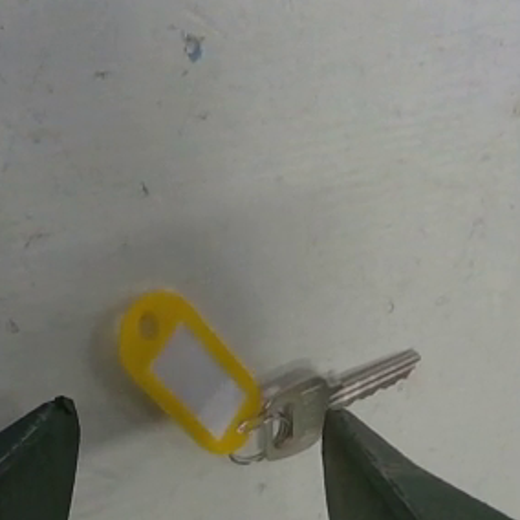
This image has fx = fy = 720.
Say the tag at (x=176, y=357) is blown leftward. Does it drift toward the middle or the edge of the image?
The edge.
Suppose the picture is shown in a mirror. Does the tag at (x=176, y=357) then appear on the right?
Yes.
